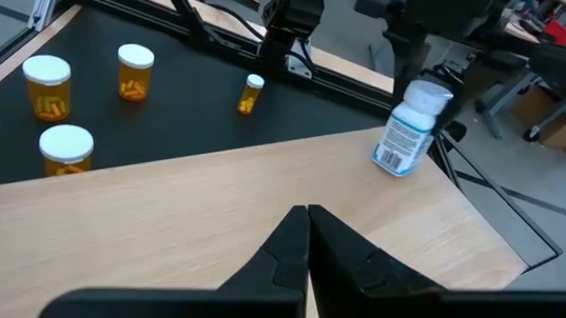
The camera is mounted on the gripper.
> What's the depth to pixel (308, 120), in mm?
615 mm
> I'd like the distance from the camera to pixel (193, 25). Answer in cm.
60.8 cm
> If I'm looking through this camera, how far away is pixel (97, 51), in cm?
52.1 cm
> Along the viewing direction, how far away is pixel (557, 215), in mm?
2424 mm
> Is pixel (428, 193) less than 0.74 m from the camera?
Yes
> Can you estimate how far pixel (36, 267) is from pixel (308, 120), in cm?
48.9 cm
